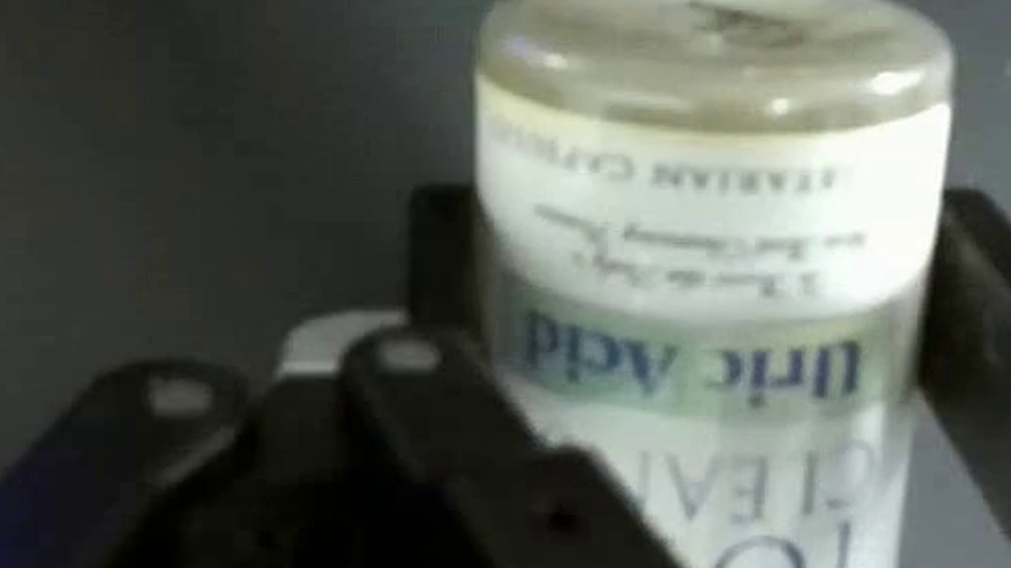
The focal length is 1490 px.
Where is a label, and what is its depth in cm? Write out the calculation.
Pixel: (696, 226)
Edge pixels: (479, 193), (936, 221)
Span in pixels = √((936 − 479)² + (221 − 193)²) = 458 px
Physical span ≈ 4.6 cm
Distance from the camera = focal length × physical span ÷ span in pixels = 1490 × 4.6 ÷ 458 = 15.0 cm
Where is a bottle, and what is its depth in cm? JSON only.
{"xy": [715, 110], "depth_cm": 13.7}
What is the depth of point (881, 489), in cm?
15.5
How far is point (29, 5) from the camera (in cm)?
32.7
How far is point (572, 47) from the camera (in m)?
0.148
